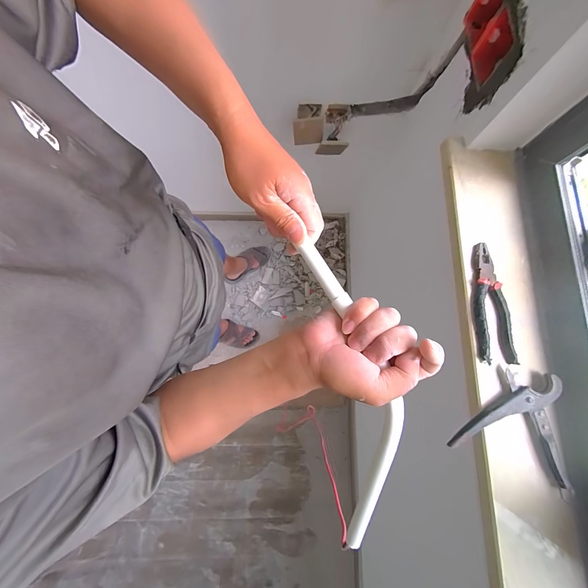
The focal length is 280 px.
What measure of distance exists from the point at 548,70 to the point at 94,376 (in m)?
0.630

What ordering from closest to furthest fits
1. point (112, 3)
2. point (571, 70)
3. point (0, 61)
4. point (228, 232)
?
point (0, 61) < point (112, 3) < point (571, 70) < point (228, 232)

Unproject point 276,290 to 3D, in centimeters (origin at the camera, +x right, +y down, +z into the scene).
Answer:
(-8.6, -1.6, 134.6)

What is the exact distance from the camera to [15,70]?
187 mm

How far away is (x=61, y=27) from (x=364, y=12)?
40.5 cm

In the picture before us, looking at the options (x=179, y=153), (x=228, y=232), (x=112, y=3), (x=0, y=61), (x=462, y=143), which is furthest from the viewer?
(x=228, y=232)

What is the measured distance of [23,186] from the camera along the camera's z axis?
0.179 metres

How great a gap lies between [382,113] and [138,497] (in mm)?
971

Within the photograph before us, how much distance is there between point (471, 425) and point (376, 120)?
76.2cm

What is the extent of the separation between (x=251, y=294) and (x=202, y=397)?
1.065 m

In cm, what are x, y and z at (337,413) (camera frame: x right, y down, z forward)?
(19.7, 54.5, 127.6)

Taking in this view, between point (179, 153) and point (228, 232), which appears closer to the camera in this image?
point (179, 153)

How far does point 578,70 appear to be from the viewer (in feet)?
1.186

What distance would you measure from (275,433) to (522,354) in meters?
1.072

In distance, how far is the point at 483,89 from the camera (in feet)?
1.524

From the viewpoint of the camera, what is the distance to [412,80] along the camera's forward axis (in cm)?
66.2

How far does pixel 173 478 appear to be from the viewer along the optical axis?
1205 millimetres

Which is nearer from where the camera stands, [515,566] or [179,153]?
[515,566]

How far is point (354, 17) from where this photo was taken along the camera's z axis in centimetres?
40.3

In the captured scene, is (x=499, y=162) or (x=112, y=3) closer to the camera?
(x=112, y=3)

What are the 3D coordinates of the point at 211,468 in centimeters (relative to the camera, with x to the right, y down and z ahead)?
(-36.5, 76.8, 122.5)

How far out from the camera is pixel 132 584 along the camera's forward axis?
1120 millimetres

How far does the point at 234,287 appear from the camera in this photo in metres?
1.363
